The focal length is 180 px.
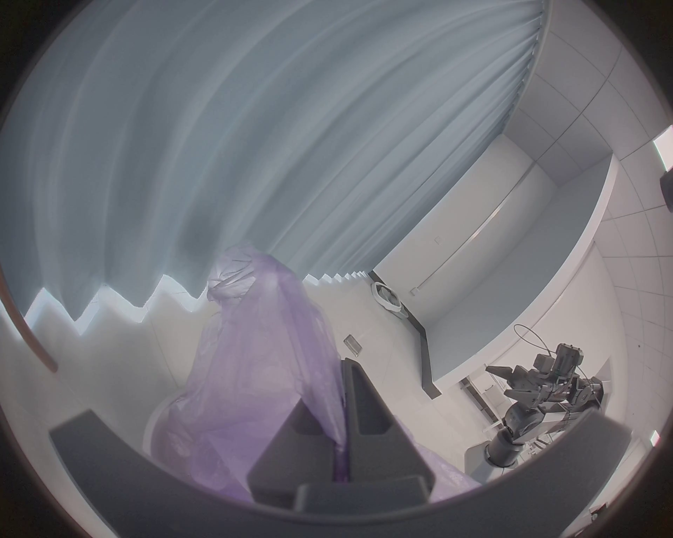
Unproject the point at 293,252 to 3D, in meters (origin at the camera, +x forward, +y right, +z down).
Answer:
(0.810, -0.192, -0.077)

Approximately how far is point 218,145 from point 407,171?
0.827m

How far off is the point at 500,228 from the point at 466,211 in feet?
1.546

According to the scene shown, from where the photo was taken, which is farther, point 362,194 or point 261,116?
point 362,194

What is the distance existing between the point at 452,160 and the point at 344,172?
1058 millimetres

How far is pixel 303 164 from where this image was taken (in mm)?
496

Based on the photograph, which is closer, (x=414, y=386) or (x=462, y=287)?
(x=414, y=386)

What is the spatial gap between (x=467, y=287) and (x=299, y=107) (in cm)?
233.1

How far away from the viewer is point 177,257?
43.5 cm

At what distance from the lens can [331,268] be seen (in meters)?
1.269

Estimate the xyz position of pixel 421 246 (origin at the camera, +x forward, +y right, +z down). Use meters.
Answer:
(2.044, 1.015, -0.278)

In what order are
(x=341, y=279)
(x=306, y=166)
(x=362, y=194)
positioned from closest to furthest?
(x=306, y=166)
(x=362, y=194)
(x=341, y=279)

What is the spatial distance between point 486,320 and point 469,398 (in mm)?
1190

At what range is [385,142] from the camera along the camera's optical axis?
1.815 ft

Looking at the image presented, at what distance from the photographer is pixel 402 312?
6.405 feet

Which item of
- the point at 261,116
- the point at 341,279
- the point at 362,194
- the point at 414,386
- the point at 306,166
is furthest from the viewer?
the point at 341,279

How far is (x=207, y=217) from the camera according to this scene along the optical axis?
40.3 cm

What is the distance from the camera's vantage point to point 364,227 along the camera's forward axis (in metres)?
1.056

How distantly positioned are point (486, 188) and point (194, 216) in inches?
101.96

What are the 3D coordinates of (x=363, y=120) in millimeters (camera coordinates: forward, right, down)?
(444, 82, -445)

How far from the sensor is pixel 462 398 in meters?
1.408

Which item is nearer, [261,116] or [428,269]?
[261,116]

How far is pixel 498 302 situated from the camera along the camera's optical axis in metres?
1.194
